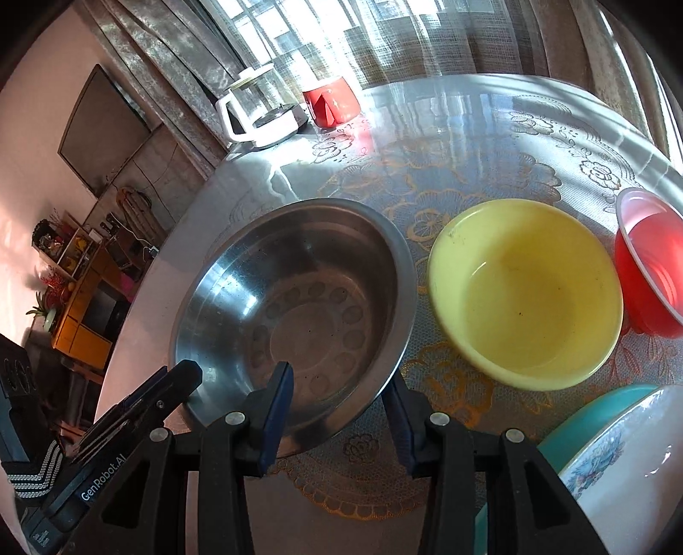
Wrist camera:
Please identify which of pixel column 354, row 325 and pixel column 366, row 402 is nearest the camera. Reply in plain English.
Closer: pixel column 366, row 402
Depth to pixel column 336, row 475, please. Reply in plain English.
5.2 inches, roughly.
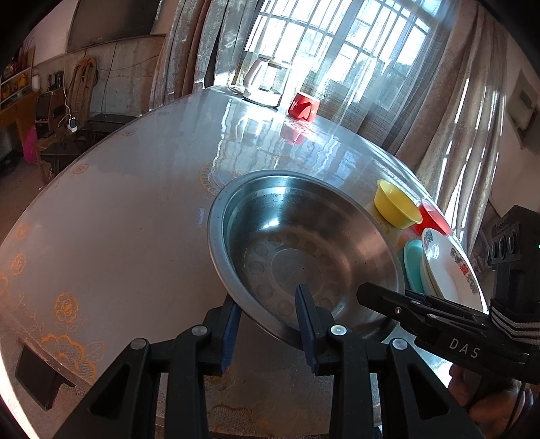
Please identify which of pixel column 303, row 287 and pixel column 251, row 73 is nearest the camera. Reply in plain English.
Closer: pixel column 303, row 287
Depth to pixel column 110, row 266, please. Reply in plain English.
5.3 inches, roughly.
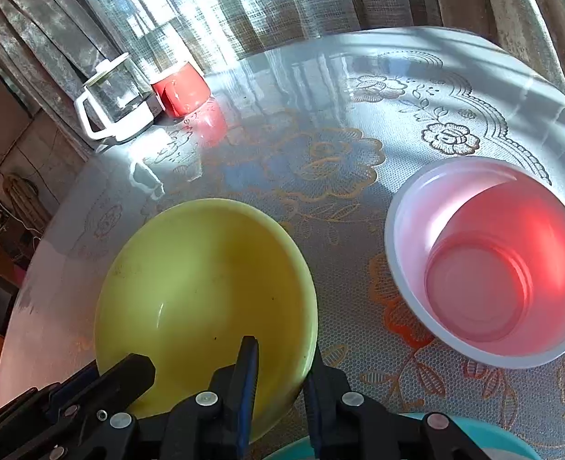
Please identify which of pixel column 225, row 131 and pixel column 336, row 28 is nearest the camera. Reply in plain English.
Closer: pixel column 225, row 131
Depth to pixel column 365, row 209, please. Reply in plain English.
8.0 inches, roughly.
